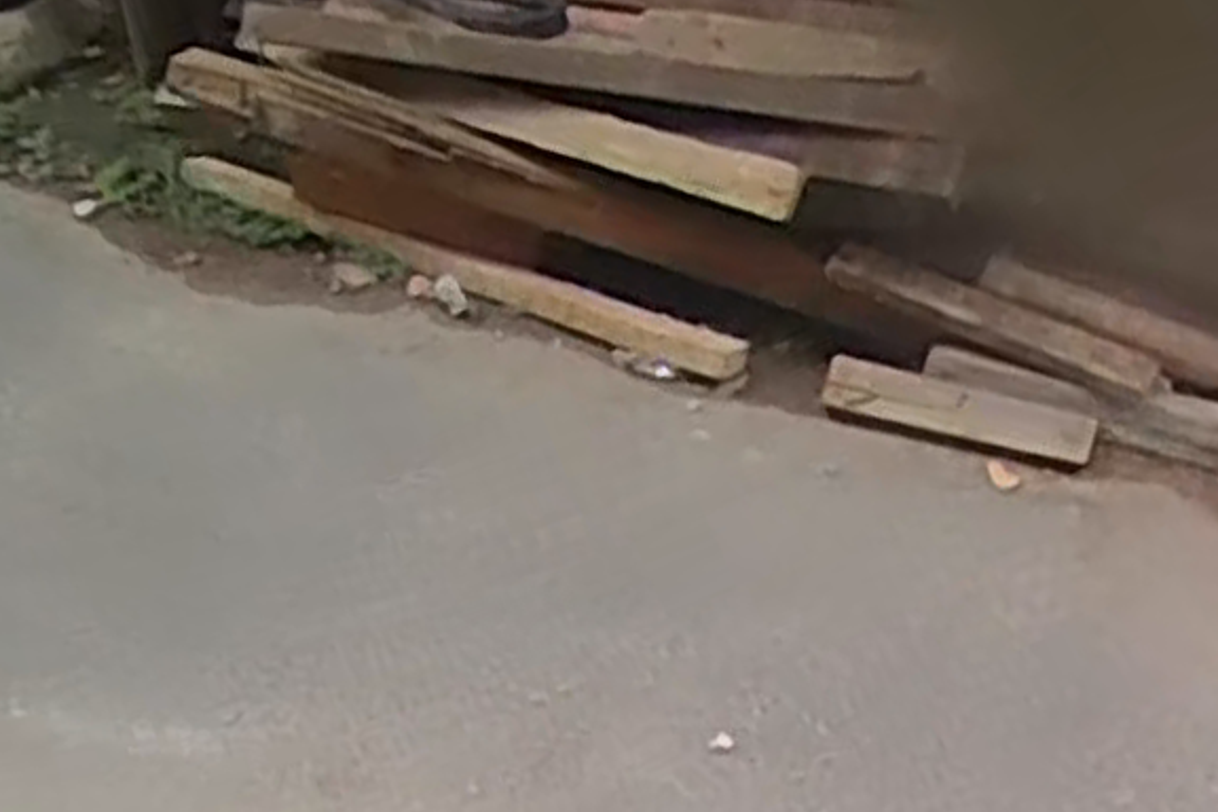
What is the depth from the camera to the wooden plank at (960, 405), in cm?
156.2
